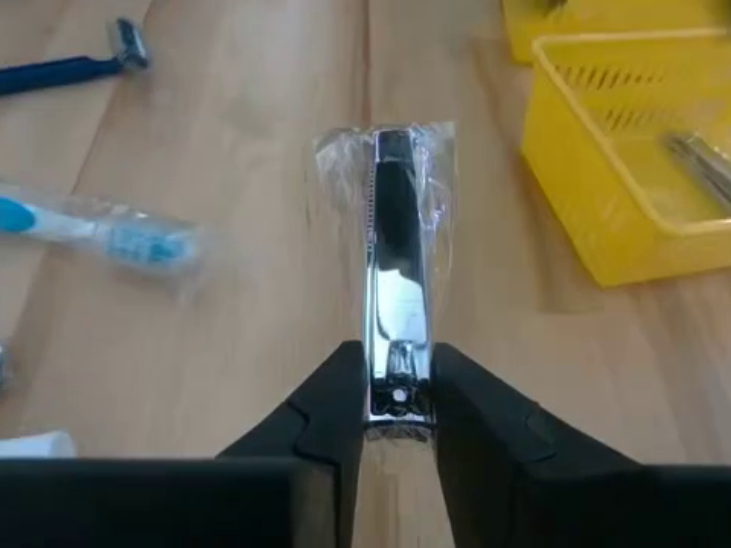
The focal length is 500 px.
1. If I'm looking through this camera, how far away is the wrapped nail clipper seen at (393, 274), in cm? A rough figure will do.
11
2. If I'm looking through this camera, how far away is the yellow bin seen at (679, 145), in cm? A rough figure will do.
27
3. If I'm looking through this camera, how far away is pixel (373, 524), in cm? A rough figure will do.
16
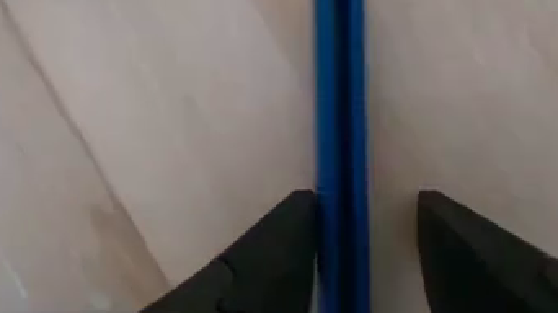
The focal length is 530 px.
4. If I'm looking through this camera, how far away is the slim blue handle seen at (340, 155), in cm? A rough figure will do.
10
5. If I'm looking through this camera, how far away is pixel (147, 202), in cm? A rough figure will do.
11
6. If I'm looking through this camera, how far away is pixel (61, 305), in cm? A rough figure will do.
11
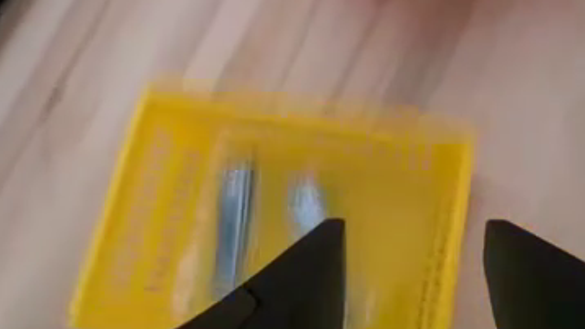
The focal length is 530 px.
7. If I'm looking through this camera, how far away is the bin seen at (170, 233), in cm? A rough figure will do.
27
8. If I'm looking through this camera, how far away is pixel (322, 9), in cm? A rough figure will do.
31
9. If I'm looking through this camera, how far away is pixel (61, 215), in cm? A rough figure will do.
31
